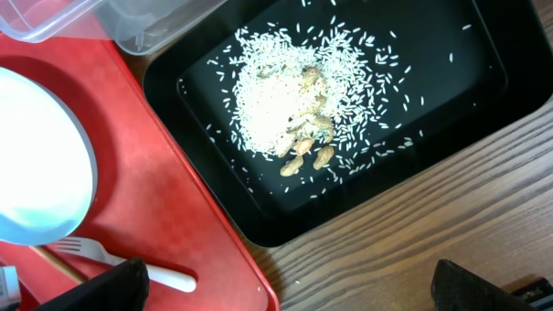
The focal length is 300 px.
Q1. the move, not forward, that aims the claw at the black tray seen at (482,91)?
A1. 16.2 cm right; 2.4 cm up

Q2. From the tips of the fingers, how far forward along the approach axis is the black tray seen at (482,91)?
A2. 18.2 cm

